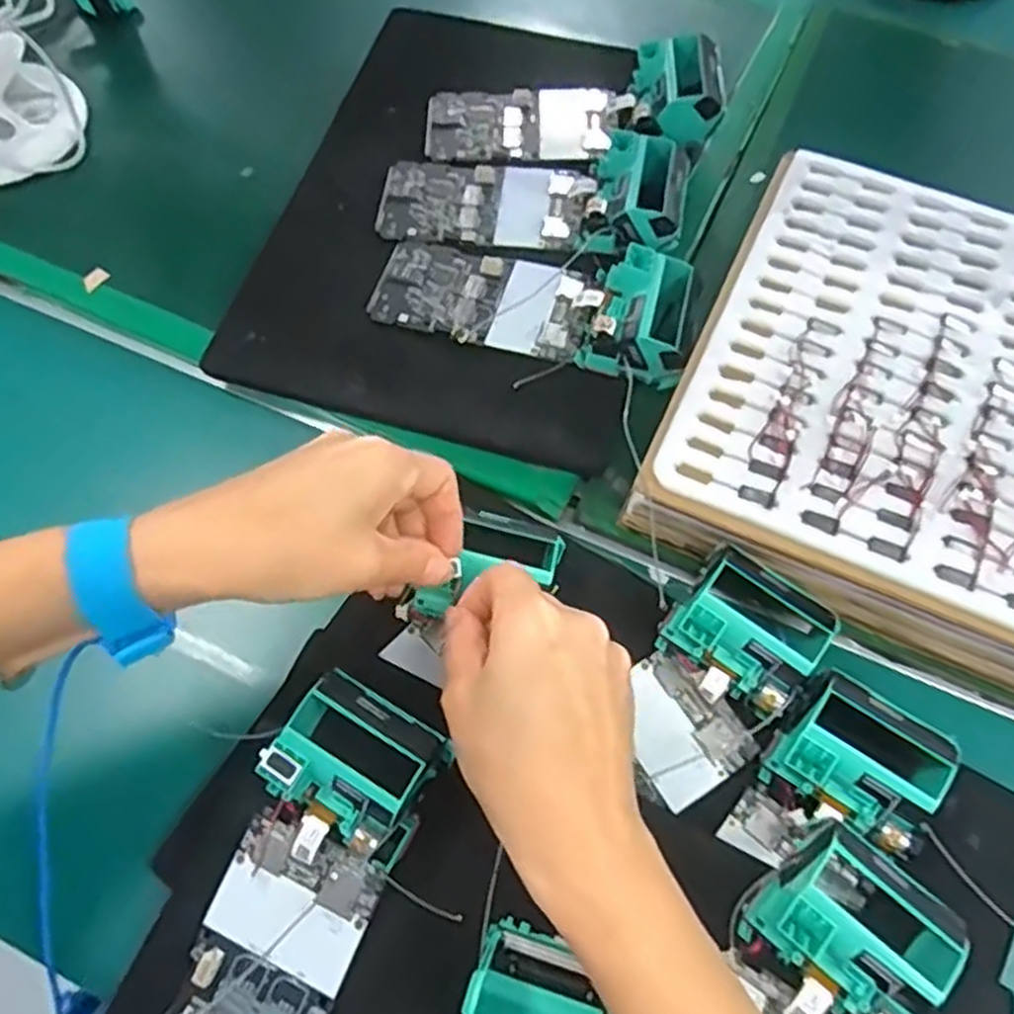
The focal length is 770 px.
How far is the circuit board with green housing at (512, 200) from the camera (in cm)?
48.9
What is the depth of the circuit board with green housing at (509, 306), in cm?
45.8
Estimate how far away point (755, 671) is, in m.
0.347
